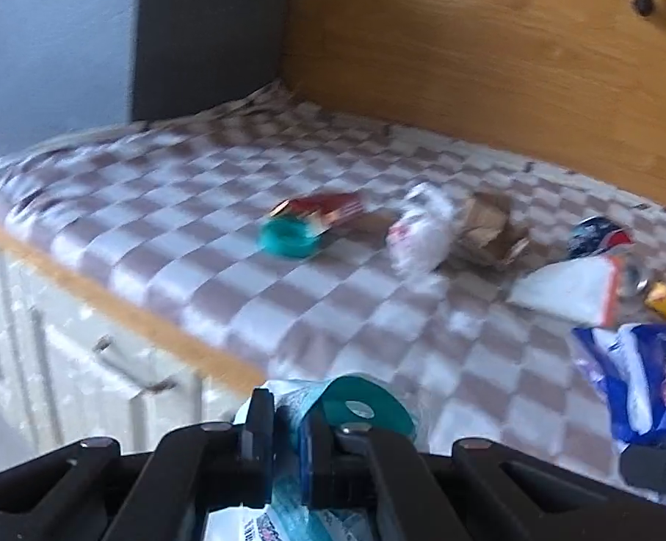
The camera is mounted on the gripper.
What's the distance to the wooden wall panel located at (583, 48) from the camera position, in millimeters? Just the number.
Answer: 719
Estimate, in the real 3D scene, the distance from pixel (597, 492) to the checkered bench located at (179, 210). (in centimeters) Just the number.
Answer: 50.4
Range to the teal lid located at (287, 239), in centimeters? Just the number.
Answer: 48.7
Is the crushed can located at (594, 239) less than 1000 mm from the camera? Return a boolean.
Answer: True
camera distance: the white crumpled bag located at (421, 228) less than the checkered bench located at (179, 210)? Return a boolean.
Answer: True
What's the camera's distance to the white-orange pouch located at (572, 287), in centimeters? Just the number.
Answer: 46.2
